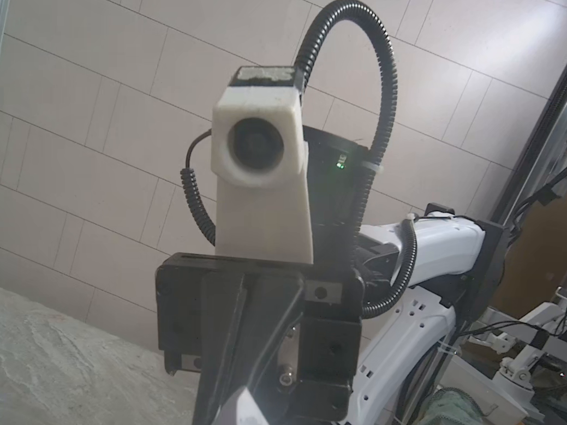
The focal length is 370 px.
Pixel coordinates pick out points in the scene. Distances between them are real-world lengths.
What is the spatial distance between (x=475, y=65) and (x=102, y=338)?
0.793 metres

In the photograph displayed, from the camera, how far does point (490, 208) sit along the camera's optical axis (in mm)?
711

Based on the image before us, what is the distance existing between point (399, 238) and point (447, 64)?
0.452 m

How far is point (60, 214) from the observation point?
69.2cm

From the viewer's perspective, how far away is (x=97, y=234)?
698 mm

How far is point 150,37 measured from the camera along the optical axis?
663mm

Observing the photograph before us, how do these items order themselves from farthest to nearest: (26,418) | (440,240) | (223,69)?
(223,69), (26,418), (440,240)

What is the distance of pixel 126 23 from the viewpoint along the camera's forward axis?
2.163 ft

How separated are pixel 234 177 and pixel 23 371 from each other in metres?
0.523

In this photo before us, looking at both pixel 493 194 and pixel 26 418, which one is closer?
pixel 26 418

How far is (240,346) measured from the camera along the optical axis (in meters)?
0.131

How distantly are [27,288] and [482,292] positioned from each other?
81.3cm

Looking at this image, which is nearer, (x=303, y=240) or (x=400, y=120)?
(x=303, y=240)

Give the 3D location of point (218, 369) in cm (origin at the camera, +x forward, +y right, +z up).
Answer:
(11.7, -2.2, -5.0)

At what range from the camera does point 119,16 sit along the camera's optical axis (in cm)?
65.7

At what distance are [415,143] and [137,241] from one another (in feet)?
1.805

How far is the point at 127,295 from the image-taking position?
0.713m

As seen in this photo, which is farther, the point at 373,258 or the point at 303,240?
the point at 373,258

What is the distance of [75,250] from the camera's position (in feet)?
2.298

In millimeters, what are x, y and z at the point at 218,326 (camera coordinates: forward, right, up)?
(129, -24, -40)

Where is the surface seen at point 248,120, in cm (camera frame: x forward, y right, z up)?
(15.5, -1.6, 3.5)

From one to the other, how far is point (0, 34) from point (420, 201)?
0.809 meters

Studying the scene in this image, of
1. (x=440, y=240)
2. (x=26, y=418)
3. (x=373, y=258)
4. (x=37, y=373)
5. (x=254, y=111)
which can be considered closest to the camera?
(x=254, y=111)
